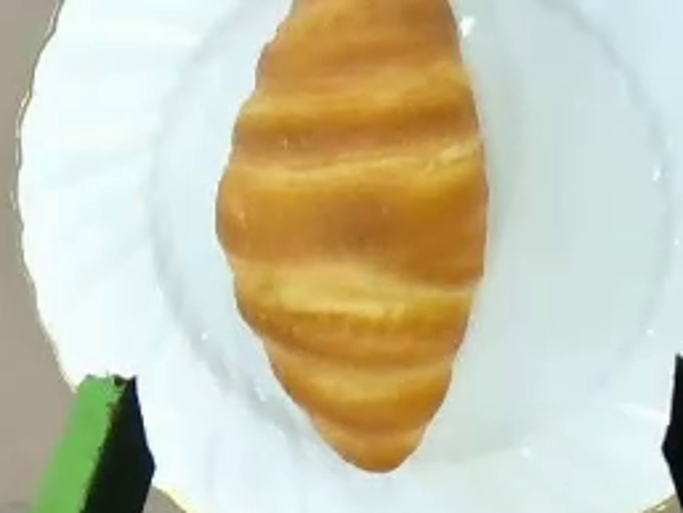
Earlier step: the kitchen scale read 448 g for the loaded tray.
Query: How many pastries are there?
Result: Just one
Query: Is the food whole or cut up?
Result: It looks whole, though its top end is out of view.
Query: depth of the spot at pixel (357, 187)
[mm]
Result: That's 219 millimeters.
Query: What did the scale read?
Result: 448 g
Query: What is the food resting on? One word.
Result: Plate
